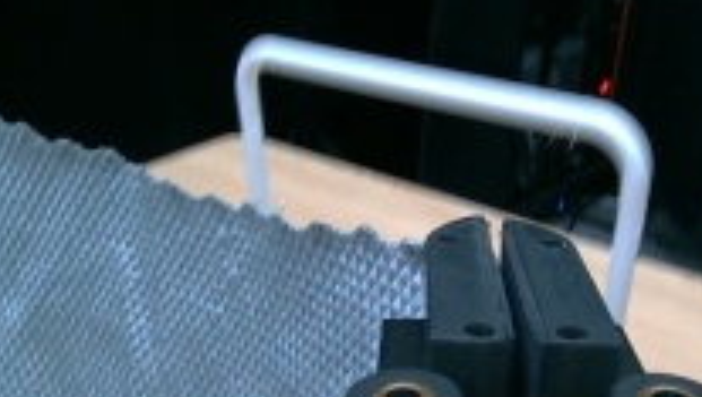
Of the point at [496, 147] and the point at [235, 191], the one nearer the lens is the point at [235, 191].
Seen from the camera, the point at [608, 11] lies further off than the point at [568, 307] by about 1.855 metres.
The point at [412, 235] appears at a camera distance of 0.552 metres.
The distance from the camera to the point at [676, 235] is 1.830 metres.
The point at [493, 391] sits 0.077 metres from the camera.
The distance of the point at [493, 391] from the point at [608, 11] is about 2.042 metres.
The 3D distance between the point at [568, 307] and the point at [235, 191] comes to 0.574 metres.
